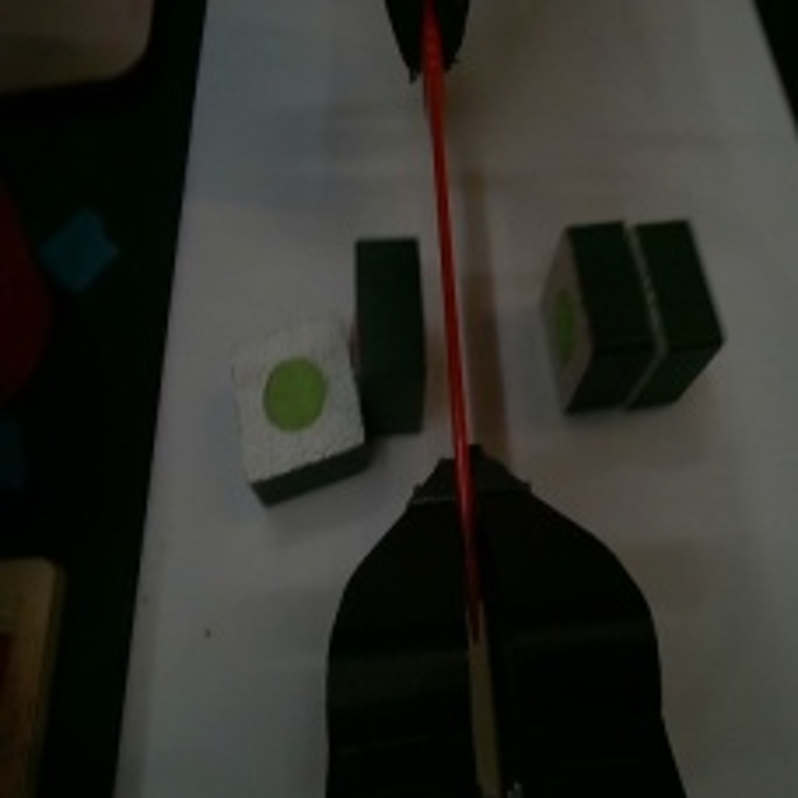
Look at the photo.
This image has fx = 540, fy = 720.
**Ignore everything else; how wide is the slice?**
Around 0.7 inches.

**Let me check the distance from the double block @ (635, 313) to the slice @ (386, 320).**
Around 2.9 inches.

